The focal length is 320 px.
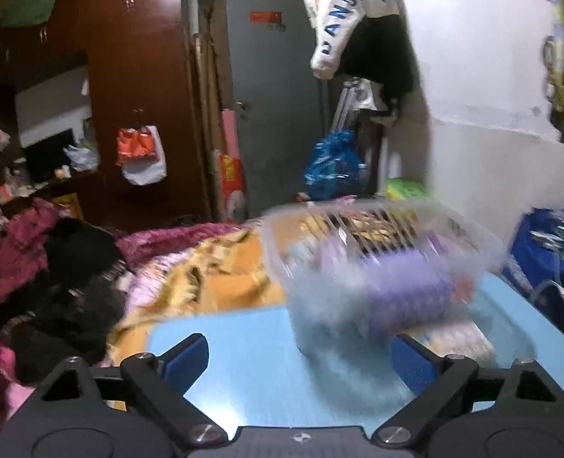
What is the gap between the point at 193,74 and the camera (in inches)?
89.27

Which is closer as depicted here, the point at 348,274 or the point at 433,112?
the point at 348,274

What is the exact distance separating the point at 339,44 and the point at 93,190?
2.130 metres

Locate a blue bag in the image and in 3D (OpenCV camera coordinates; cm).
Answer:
[552,256], at (65.1, 4.5, 56.6)

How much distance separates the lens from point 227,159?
2.578 m

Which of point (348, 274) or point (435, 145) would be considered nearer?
point (348, 274)

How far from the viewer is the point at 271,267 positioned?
0.316m

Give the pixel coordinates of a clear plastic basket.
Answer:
(389,261)

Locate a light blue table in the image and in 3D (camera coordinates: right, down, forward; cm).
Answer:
(252, 364), at (-3.7, 15.9, 35.3)

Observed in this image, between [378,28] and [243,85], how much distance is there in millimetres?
1503

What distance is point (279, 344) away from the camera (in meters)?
0.383

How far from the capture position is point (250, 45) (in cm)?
233.7

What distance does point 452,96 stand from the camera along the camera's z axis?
103.8cm

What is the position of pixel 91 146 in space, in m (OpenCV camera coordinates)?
(-1.607, -0.739, 2.299)

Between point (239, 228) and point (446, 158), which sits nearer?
point (446, 158)

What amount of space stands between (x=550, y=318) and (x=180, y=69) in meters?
2.472

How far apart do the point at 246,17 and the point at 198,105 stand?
0.857 metres

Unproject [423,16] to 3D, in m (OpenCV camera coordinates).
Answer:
(0.582, -0.942, 1.057)

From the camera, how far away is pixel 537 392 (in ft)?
0.188

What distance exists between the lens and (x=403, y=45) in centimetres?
120.9
